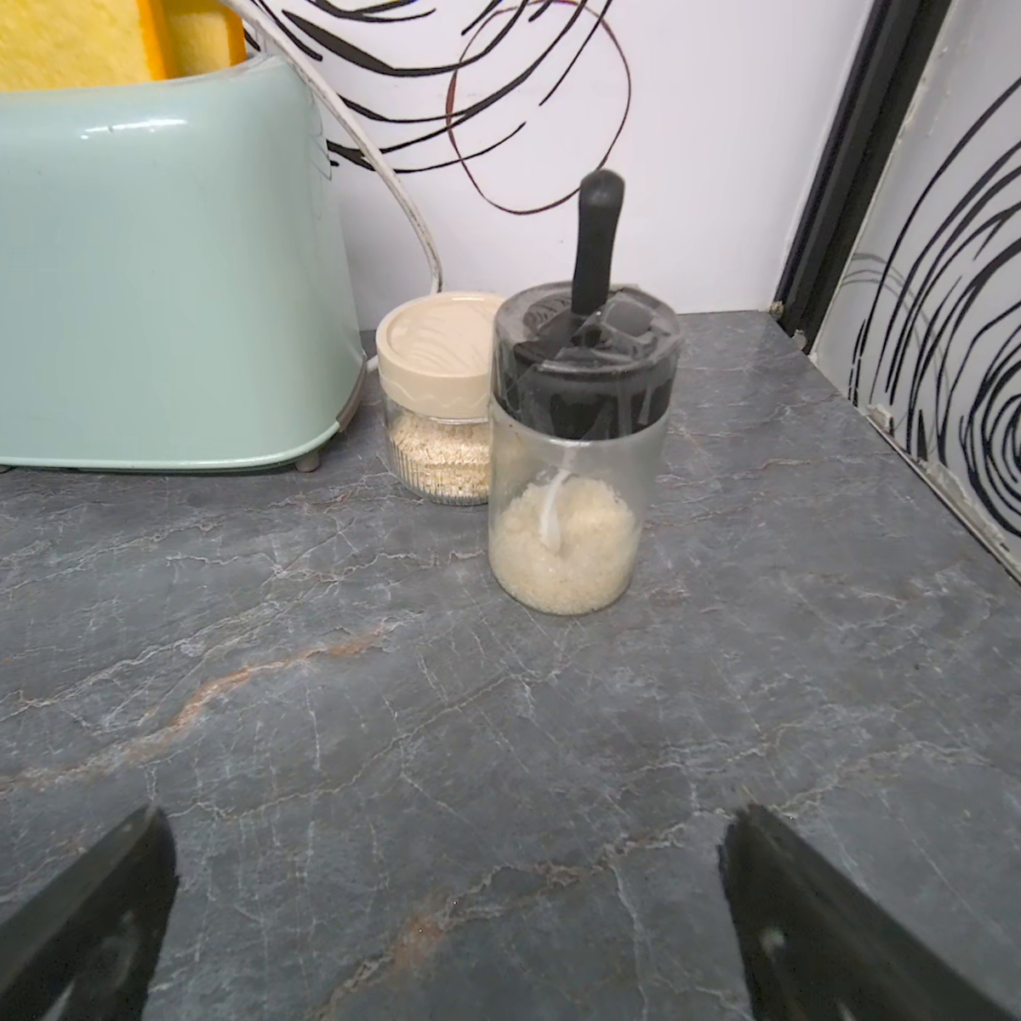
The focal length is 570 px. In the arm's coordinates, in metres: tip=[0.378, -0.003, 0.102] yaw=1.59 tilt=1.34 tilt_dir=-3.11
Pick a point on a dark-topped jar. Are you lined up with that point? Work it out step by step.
Dark-topped jar: pixel (573, 461)
Going straight down, the gripper lands at: (473, 991)
Gap right in the image ≈ 0.038 m
Gap up in the image ≈ 0.115 m
Image right, in the arm's axes = (cos(yaw), sin(yaw)) = (cos(1.59), sin(1.59)) = (-0.019, 1.000)
Image up, in the arm's axes = (-sin(yaw), cos(yaw)) = (-1.000, -0.019)
Move = gap right · image right + gap up · image up = 0.038 · (-0.019, 1.000) + 0.115 · (-1.000, -0.019) = (-0.116, 0.036) m
Goal = tip + move = (0.378, -0.003) + (-0.116, 0.036) = (0.262, 0.033) m
Length of the move = √((-0.116)² + 0.036²) = 0.121 m
Lined up (within 0.02 m)? 0.121 ≥ 0.02, so no
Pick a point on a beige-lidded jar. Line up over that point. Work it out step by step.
Beige-lidded jar: pixel (437, 414)
Going straight down, the gripper lands at: (473, 991)
Gap right in the image ≈ -0.011 m
Gap up in the image ≈ 0.177 m
Image right, in the arm's axes = (cos(yaw), sin(yaw)) = (cos(1.59), sin(1.59)) = (-0.019, 1.000)
Image up, in the arm's axes = (-sin(yaw), cos(yaw)) = (-1.000, -0.019)
Move = gap right · image right + gap up · image up = -0.011 · (-0.019, 1.000) + 0.177 · (-1.000, -0.019) = (-0.177, -0.014) m
Goal = tip + move = (0.378, -0.003) + (-0.177, -0.014) = (0.201, -0.017) m
Length of the move = √((-0.177)² + (-0.014)²) = 0.178 m
Lined up already (within 0.02 m)? 0.178 ≥ 0.02, so no
